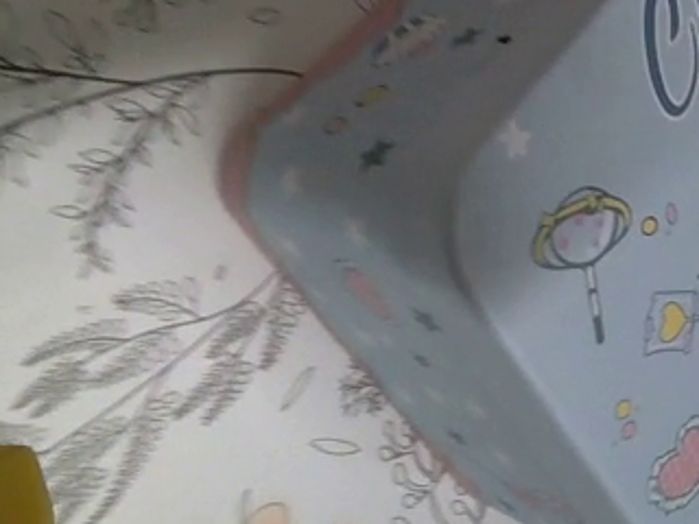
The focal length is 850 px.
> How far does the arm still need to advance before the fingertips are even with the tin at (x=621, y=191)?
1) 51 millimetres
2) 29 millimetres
1)
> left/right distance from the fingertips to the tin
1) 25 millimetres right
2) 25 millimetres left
1)
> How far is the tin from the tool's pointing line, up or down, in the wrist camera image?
9 millimetres up.
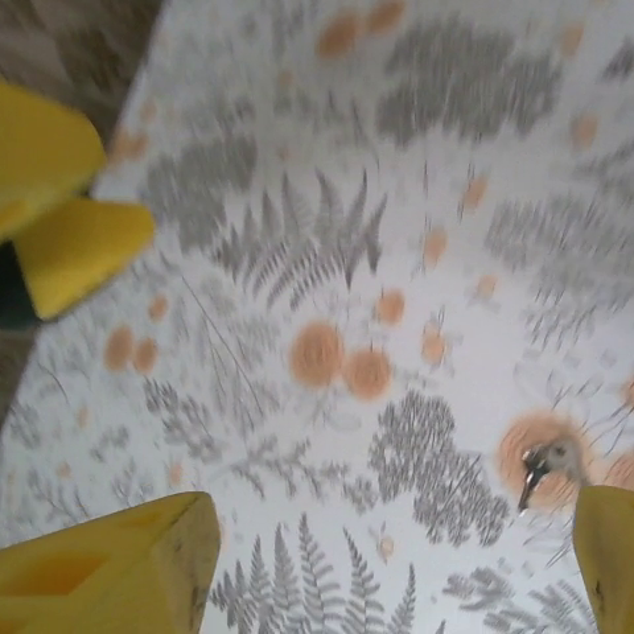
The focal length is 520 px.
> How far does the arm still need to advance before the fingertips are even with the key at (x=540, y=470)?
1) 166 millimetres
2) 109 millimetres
2)
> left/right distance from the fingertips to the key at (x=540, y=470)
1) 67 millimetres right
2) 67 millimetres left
1)
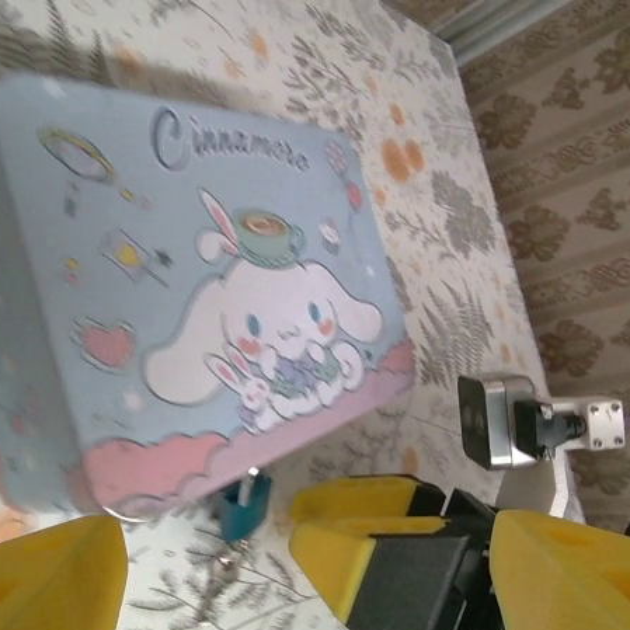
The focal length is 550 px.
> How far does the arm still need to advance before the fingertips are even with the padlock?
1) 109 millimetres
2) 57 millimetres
1)
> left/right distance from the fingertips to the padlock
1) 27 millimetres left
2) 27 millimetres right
1)
